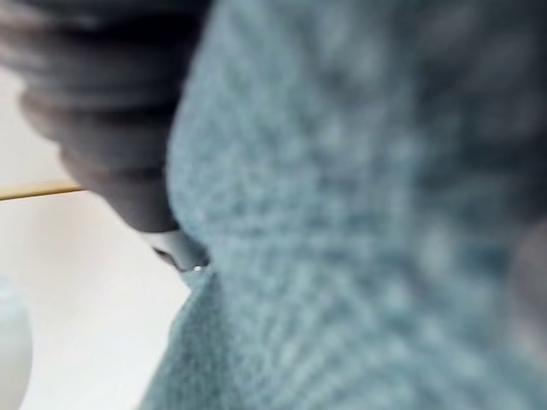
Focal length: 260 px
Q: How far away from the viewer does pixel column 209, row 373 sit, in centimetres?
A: about 6.5 centimetres
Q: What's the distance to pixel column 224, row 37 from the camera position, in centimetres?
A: about 3.6 centimetres
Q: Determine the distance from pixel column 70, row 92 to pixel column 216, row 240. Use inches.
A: about 2.0 inches
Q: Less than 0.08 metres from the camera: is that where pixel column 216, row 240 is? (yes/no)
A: yes
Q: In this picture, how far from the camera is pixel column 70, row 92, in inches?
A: about 2.5 inches
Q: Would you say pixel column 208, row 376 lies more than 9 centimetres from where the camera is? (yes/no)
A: no
